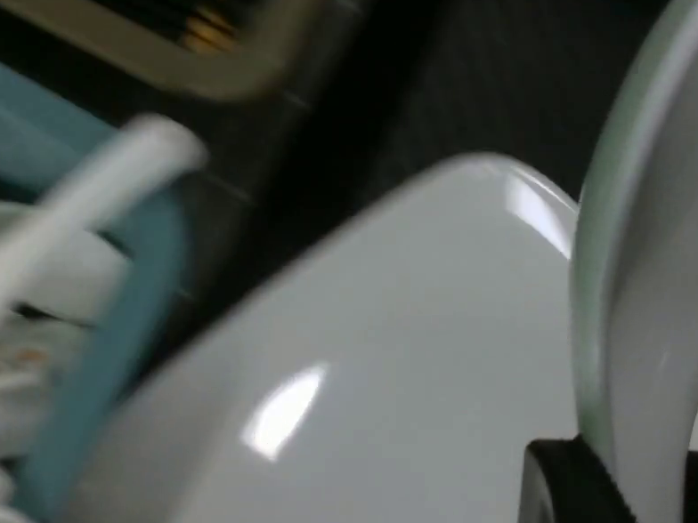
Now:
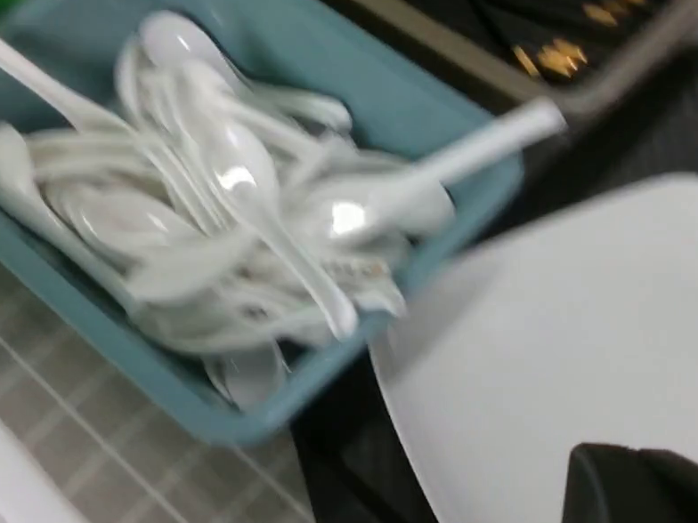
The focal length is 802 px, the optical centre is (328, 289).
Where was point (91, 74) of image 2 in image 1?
out of view
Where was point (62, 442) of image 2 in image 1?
out of view
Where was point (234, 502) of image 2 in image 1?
out of view
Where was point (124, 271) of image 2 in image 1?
out of view
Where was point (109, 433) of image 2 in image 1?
out of view
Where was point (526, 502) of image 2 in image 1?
out of view
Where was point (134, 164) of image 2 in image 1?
out of view
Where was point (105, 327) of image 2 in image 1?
out of view
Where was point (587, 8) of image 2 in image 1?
out of view
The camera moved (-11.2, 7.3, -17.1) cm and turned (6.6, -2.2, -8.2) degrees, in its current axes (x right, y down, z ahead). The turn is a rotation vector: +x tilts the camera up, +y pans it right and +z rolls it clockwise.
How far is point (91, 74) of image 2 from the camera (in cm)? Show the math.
Match in image 1: out of view, so can't triangulate
Estimated depth ~ 54.3 cm
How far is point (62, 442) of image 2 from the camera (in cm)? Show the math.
Match in image 1: out of view, so can't triangulate
Estimated depth ~ 47.2 cm
